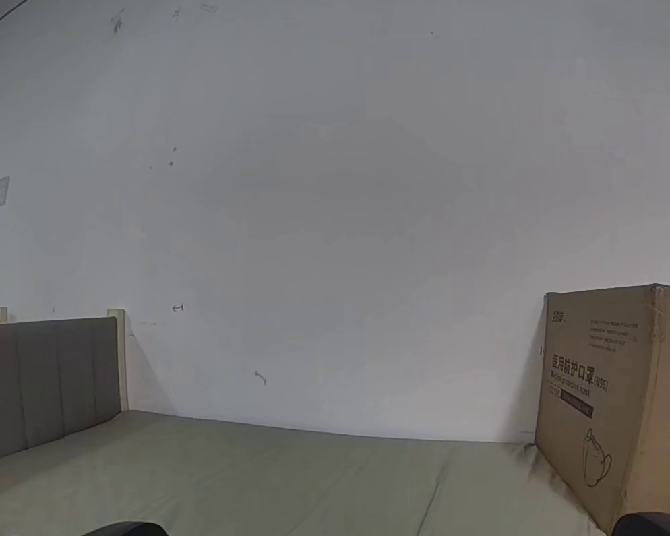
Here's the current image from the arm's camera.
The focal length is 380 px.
Camera-to-point (633, 112) range? Report lengths in cm. Digits only. 110.7
How far does point (543, 443) lie from the point of view of this shot? Report lengths in cm. Digits only. 95.8
the depth at the plain olive-green bed sheet at (336, 530)? Report lengths in cm. Digits only. Not visible? Then just say "absent". 58.1
